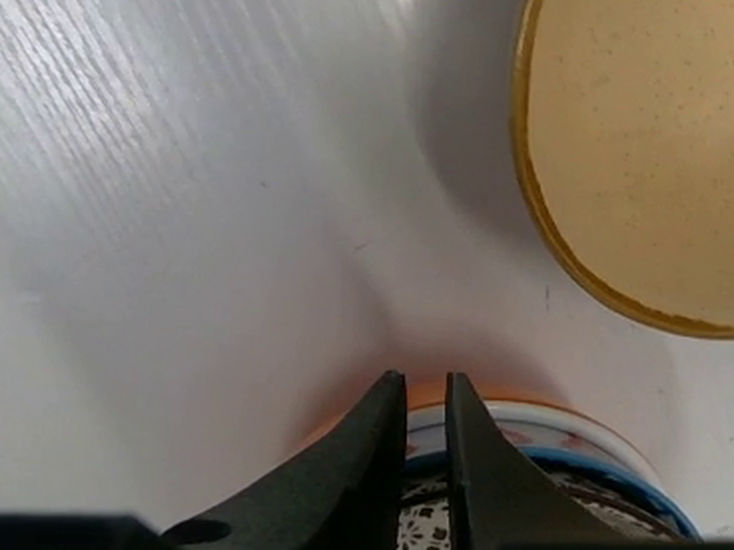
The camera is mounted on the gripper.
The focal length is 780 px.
The estimated depth of the spot at pixel (48,92) from the camera is 19 cm.
The estimated depth of the spot at pixel (346,68) from the camera is 19 cm.
The estimated depth of the spot at pixel (300,407) from the camera is 22 cm.
The estimated depth of the spot at pixel (563,254) from the camera is 15 cm.
The estimated depth of the spot at pixel (615,66) from the camera is 19 cm.
The estimated depth of the spot at pixel (533,244) from the camera is 21 cm.
In camera coordinates, the spot at pixel (711,409) has a depth of 24 cm.
